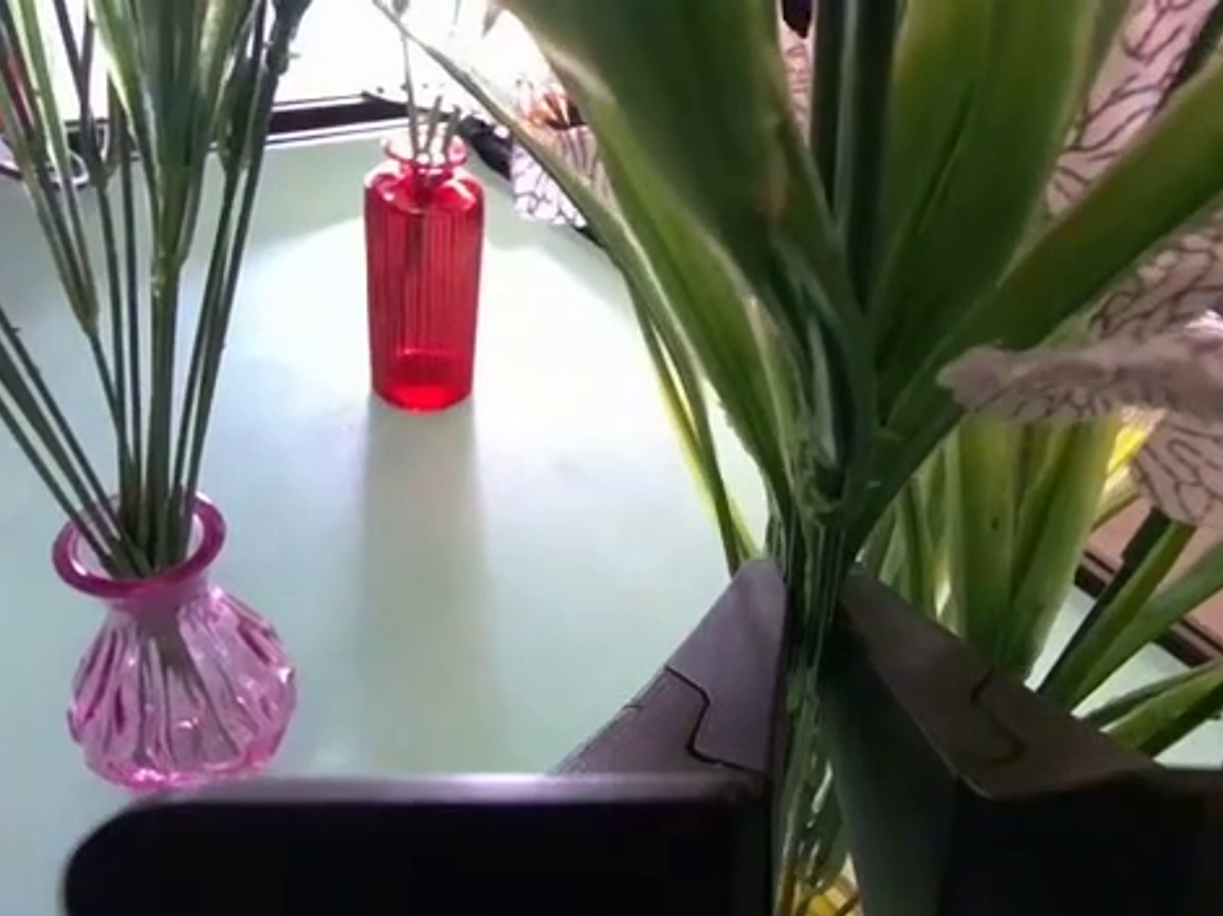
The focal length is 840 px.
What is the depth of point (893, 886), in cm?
7.2
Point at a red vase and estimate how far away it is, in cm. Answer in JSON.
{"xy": [420, 287], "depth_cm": 39.9}
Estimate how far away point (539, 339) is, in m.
0.505
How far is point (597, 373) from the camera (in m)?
0.496
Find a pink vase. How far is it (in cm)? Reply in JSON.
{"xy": [157, 680], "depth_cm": 24.9}
